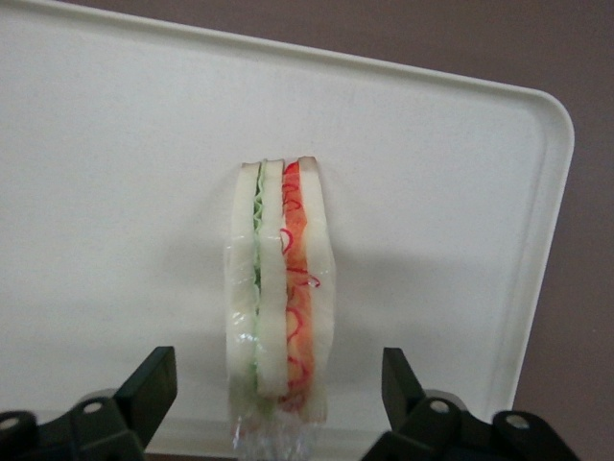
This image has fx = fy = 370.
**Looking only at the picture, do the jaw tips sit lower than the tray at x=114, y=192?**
yes

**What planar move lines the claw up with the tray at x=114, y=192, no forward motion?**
left by 10.5 cm, up by 6.7 cm

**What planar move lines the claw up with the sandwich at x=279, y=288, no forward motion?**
left by 0.1 cm, up by 2.8 cm

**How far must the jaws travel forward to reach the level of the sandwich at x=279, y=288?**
0.6 cm

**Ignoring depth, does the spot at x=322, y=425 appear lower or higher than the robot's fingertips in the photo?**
lower

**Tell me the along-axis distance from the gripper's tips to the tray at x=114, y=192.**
7.2 cm

